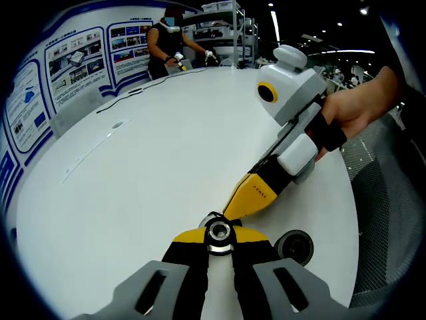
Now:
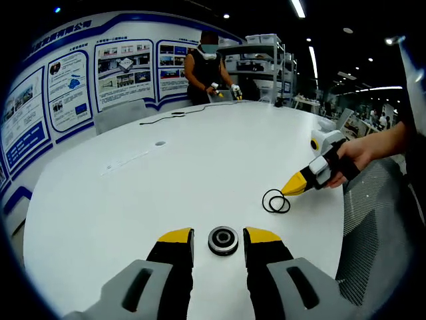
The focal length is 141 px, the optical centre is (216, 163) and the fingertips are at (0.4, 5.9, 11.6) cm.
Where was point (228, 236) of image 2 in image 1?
[225, 232]
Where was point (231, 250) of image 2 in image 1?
[228, 249]
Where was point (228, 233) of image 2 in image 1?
[224, 228]
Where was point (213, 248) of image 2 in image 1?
[211, 248]
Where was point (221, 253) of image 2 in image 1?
[218, 252]
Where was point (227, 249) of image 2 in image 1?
[224, 248]
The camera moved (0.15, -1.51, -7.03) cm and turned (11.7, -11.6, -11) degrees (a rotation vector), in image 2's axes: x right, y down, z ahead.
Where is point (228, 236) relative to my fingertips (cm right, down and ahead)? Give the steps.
In image 1: (225, 232)
Lens distortion: too large to triangulate
Depth by eye ≈ 17.6 cm
Right of the camera ≈ 1.7 cm
Down from the camera ≈ 10.1 cm
Offset = (right, down, depth) − fingertips = (1.7, 10.1, 17.6) − (0.4, 5.9, 11.6) = (1.3, 4.2, 6.0) cm
Would the fingertips close on that exact spot? no
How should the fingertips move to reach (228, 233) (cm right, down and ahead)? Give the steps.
In image 1: (224, 228)
Lens distortion: too large to triangulate
Depth by eye ≈ 18.3 cm
Right of the camera ≈ 1.7 cm
Down from the camera ≈ 9.9 cm
Offset = (right, down, depth) − fingertips = (1.7, 9.9, 18.3) − (0.4, 5.9, 11.6) = (1.3, 4.0, 6.7) cm
Would the fingertips close on that exact spot? no
